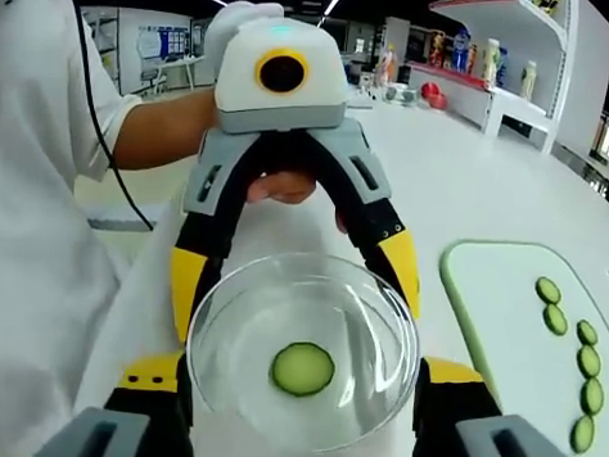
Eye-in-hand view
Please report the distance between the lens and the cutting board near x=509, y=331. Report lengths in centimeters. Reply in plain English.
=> Measured from the camera, the cutting board near x=509, y=331 is 15 centimeters away.
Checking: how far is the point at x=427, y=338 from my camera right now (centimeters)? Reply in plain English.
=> The depth of the point at x=427, y=338 is 15 centimeters.
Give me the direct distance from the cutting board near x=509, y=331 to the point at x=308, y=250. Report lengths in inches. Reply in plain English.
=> The distance of the cutting board near x=509, y=331 from the point at x=308, y=250 is about 7 inches.
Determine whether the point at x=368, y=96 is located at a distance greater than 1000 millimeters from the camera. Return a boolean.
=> false
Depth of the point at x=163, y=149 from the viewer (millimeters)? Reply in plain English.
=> Seen from the camera, the point at x=163, y=149 lies at a depth of 272 millimeters.
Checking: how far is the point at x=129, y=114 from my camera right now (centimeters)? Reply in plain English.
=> The point at x=129, y=114 lies at roughly 26 centimeters from the camera.
